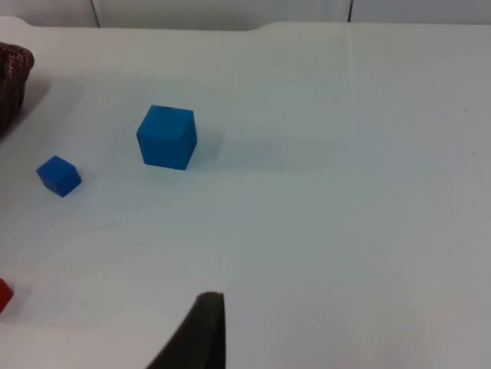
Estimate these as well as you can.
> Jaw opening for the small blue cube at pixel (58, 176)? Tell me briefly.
Width-wise, the small blue cube at pixel (58, 176) comes in at 37 millimeters.
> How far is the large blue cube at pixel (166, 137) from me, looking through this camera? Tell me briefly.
The distance between the lens and the large blue cube at pixel (166, 137) is 496 millimeters.
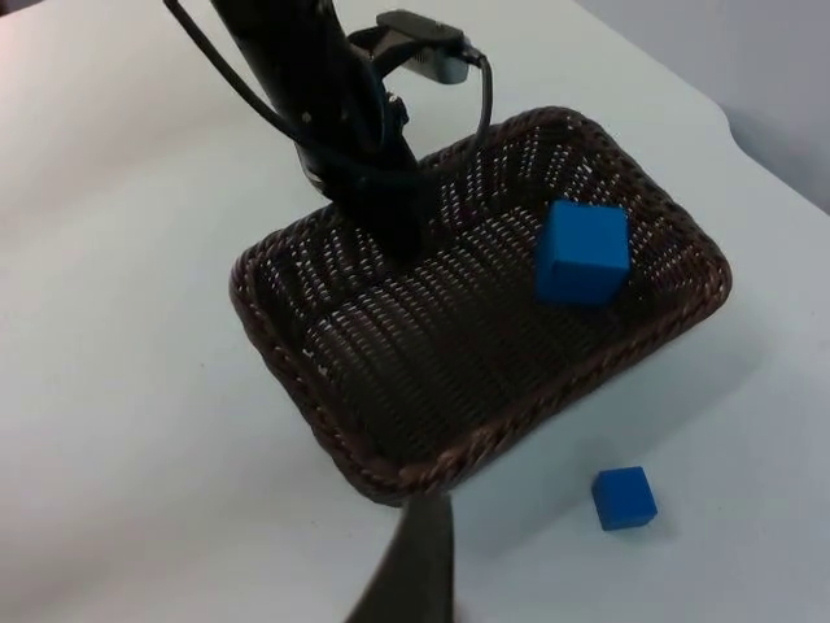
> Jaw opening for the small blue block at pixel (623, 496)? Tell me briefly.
Width-wise, the small blue block at pixel (623, 496) comes in at 35 millimeters.
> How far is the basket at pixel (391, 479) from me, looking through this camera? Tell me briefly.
The distance between the lens and the basket at pixel (391, 479) is 438 millimeters.
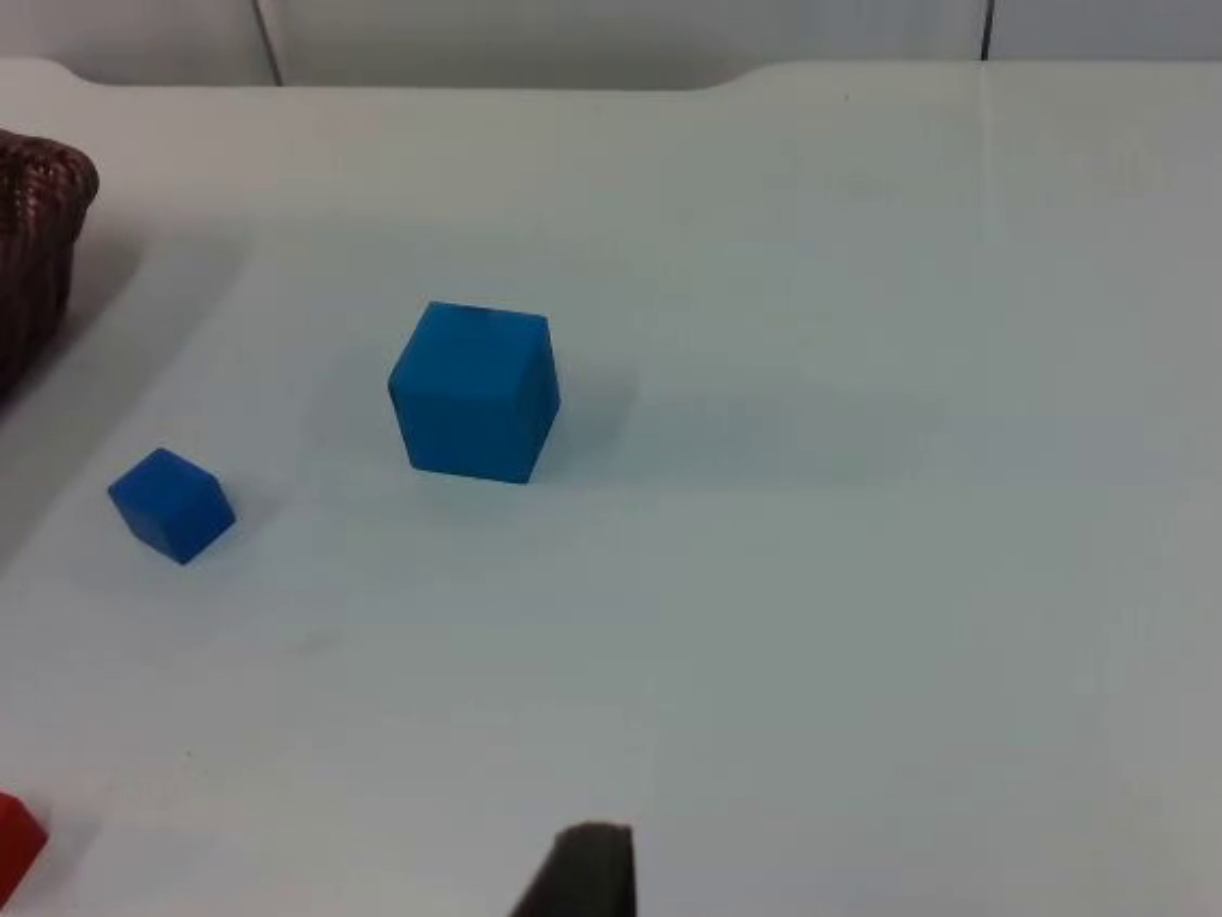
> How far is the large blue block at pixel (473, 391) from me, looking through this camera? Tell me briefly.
The distance between the lens and the large blue block at pixel (473, 391) is 498 millimeters.
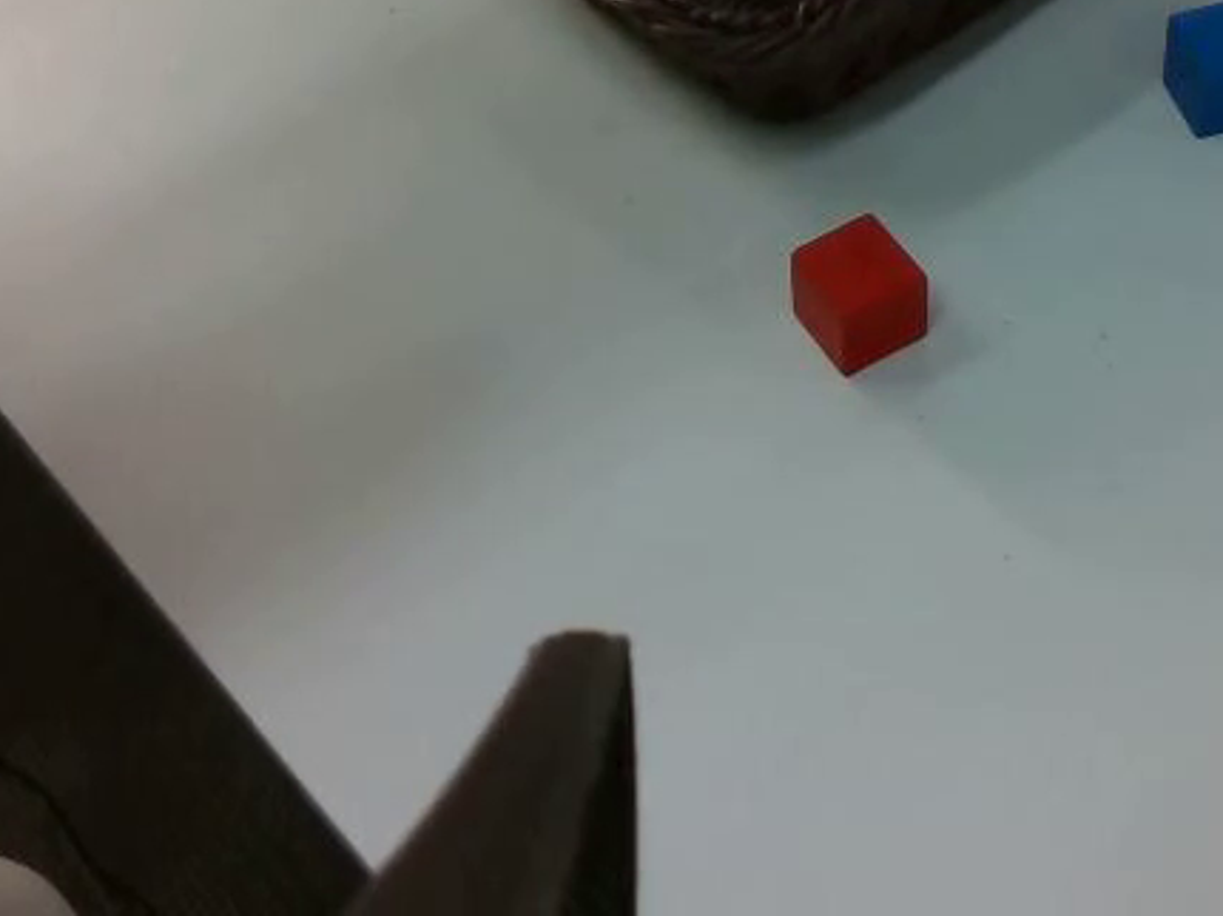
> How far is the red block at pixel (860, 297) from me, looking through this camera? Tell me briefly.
The distance between the lens and the red block at pixel (860, 297) is 483 millimeters.
